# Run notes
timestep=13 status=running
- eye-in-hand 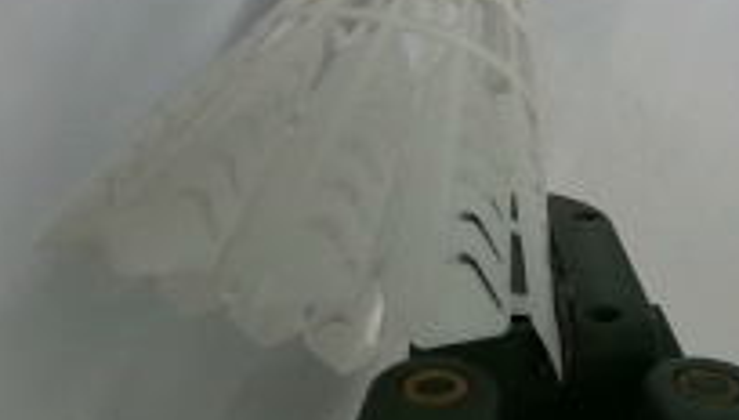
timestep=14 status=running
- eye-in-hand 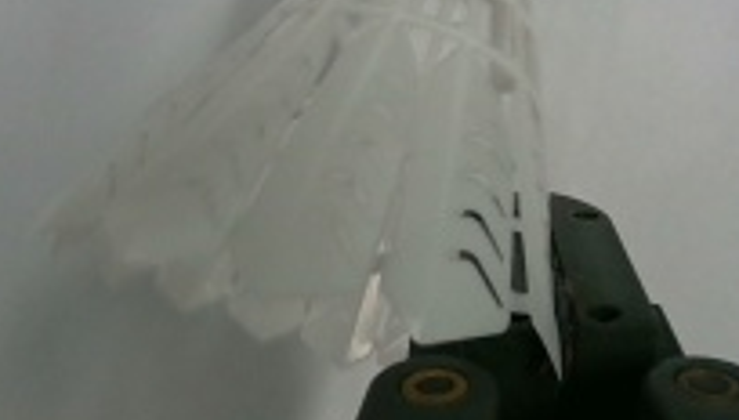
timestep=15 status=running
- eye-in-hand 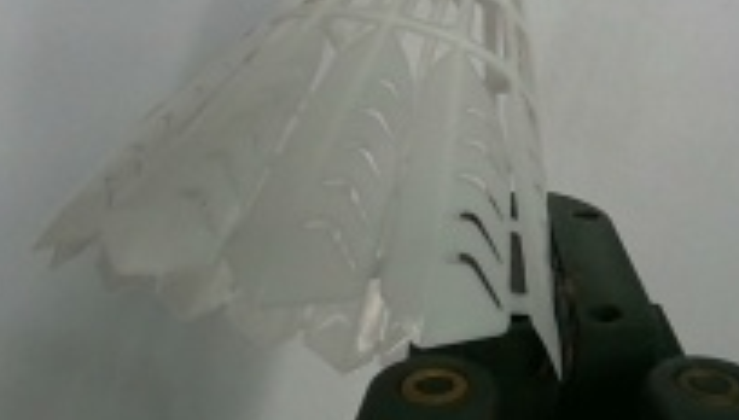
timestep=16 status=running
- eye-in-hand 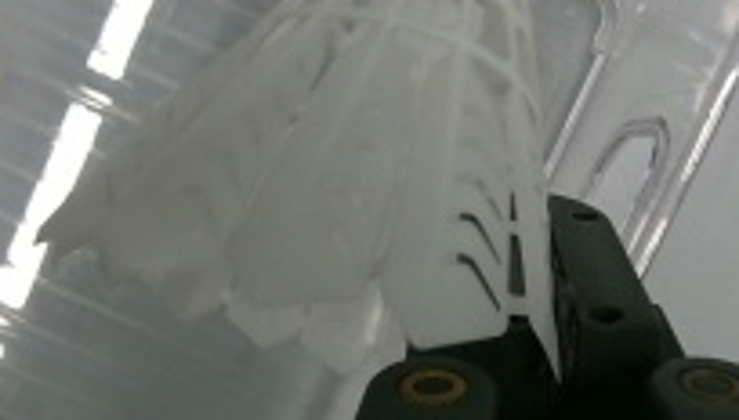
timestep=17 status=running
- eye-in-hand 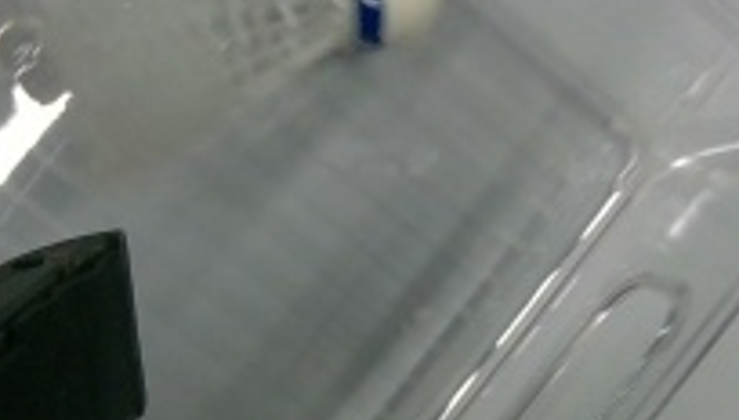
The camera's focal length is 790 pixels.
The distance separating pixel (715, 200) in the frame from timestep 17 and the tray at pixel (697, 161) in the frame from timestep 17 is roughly 11 mm.
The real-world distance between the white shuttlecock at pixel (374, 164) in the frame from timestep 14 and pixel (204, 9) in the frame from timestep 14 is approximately 94 mm.
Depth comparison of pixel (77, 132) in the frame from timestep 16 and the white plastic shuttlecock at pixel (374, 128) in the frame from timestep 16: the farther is pixel (77, 132) in the frame from timestep 16.
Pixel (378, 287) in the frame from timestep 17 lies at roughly 186 mm from the camera.
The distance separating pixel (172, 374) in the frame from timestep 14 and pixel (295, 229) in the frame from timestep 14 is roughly 94 mm.
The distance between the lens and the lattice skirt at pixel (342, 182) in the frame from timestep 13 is 90 mm.
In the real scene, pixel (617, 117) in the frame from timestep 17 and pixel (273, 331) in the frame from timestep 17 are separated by 97 mm, point to point.
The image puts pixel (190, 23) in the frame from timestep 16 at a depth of 177 mm.
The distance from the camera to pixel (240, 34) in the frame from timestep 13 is 150 mm.
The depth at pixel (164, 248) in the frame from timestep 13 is 94 mm.
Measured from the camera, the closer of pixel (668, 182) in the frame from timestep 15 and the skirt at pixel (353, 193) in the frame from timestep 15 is the skirt at pixel (353, 193) in the frame from timestep 15.
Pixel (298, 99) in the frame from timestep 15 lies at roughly 92 mm from the camera.
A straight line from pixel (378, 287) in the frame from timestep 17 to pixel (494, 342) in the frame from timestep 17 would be 31 mm long.
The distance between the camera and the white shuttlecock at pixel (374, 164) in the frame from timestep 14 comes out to 90 mm.
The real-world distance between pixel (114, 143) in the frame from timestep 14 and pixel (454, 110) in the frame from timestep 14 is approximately 101 mm.
